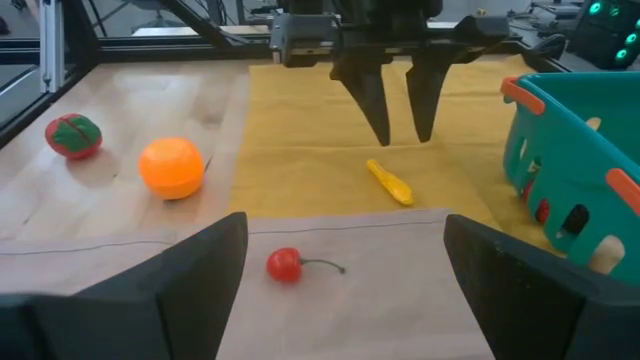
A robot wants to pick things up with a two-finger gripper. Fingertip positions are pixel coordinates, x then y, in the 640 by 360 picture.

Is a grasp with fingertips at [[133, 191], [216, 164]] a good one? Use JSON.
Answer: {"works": true}

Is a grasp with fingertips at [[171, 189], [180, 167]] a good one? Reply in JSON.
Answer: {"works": false, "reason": "too_narrow"}

